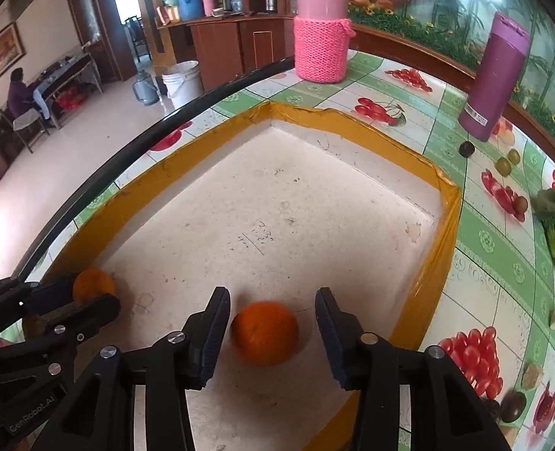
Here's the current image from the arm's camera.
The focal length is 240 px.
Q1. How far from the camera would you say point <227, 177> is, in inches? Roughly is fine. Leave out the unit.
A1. 7

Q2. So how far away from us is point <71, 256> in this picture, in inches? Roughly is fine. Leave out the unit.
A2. 5

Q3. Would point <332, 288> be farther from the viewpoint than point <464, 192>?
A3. No

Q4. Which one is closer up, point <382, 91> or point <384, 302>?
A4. point <384, 302>

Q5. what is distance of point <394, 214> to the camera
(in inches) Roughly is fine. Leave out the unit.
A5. 7

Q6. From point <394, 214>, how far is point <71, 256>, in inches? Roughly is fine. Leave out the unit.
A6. 10

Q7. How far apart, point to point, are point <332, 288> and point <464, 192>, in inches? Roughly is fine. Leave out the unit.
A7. 7

